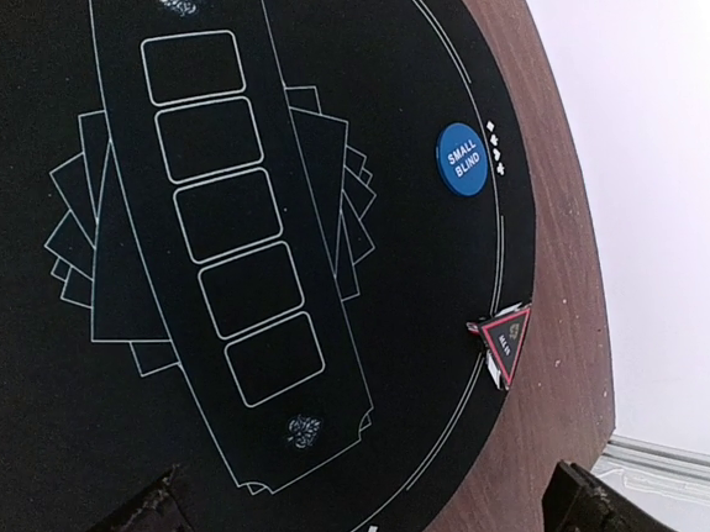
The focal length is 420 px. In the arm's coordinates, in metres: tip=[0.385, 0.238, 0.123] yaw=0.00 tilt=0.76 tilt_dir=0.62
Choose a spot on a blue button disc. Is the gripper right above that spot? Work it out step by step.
Blue button disc: at (462, 156)
Going straight down, the gripper lands at: (228, 396)
Error right in the image ≈ 0.152 m
Error up in the image ≈ 0.130 m
Image right, in the arm's axes = (cos(yaw), sin(yaw)) = (cos(0.00), sin(0.00)) = (1.000, 0.000)
Image up, in the arm's axes = (-sin(yaw), cos(yaw)) = (0.000, 1.000)
Move = error right * image right + error up * image up = 0.152 * (1.000, 0.000) + 0.130 * (0.000, 1.000) = (0.152, 0.130) m
New position = tip + move = (0.385, 0.238) + (0.152, 0.130) = (0.537, 0.368) m
Length of the move = sqrt(0.152^2 + 0.130^2) = 0.200 m
Lined up (within 0.02 m)? 0.200 >= 0.02, so no
